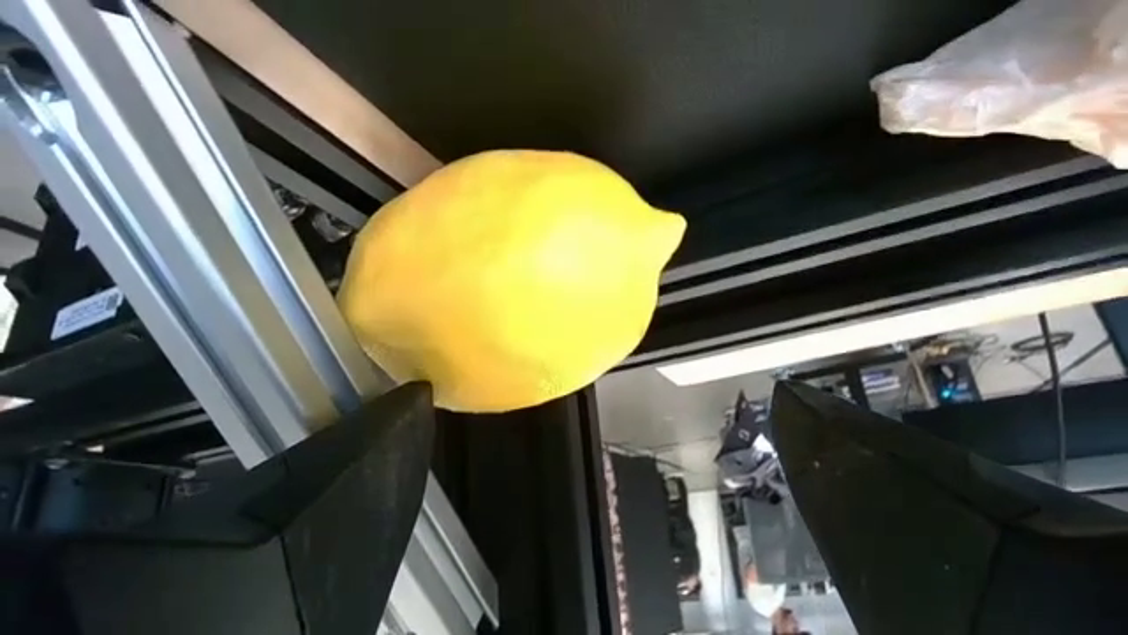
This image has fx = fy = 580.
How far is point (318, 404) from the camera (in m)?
0.093
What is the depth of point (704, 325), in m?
0.180
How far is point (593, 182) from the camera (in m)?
0.102
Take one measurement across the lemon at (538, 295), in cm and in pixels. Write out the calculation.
Physical span: about 5.4 cm
Endpoints: (388, 205), (629, 350)
Apparent span = sqrt((629 - 388)^2 + (350 - 205)^2) = 281 px
